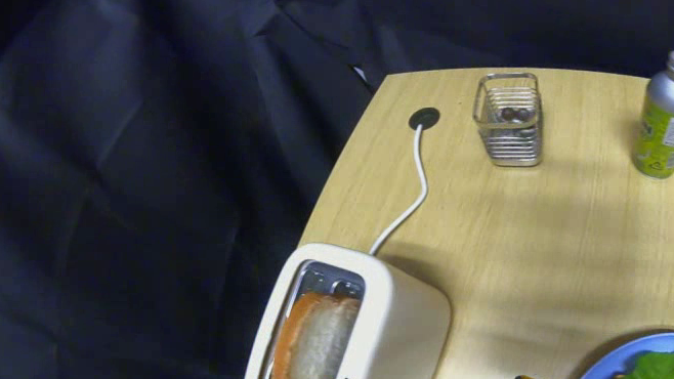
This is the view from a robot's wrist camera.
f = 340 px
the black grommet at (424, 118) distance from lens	0.560 m
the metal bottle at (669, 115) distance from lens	0.189 m
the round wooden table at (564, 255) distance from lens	0.301 m
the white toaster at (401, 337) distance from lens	0.243 m
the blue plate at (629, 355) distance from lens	0.183 m
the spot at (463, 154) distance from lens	0.468 m
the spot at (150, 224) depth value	0.661 m
